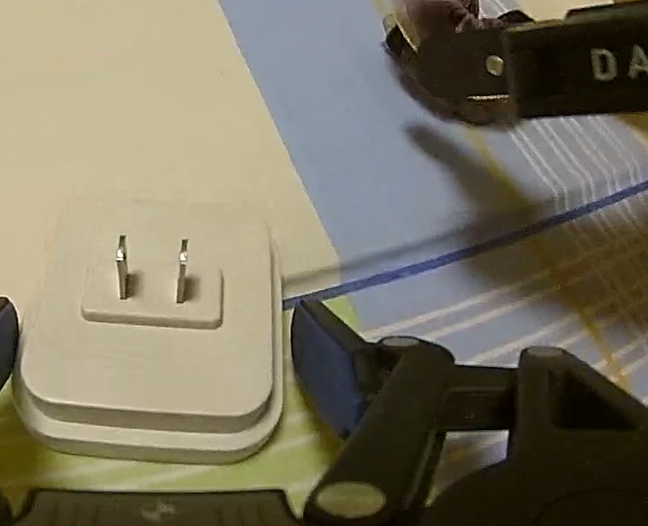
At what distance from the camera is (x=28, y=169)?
190 millimetres

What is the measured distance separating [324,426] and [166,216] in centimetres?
6.6

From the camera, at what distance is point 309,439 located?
159 mm

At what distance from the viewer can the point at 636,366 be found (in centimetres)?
19.0

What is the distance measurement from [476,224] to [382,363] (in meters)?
0.113

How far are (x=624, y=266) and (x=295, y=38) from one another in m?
0.151

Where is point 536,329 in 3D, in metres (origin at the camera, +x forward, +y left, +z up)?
(0.193, -0.065, -0.021)

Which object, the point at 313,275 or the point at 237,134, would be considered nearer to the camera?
the point at 313,275

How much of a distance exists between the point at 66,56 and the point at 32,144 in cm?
4.7

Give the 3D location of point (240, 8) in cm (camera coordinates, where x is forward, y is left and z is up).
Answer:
(25.4, 3.2, 10.3)

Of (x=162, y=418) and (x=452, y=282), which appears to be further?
(x=452, y=282)

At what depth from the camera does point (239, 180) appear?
20.3cm

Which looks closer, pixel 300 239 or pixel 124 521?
pixel 124 521

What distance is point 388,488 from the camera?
0.070 meters

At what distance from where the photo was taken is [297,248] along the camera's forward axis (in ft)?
0.636

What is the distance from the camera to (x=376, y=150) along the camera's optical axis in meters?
0.221

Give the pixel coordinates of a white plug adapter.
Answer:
(148, 341)

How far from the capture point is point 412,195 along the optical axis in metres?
0.212
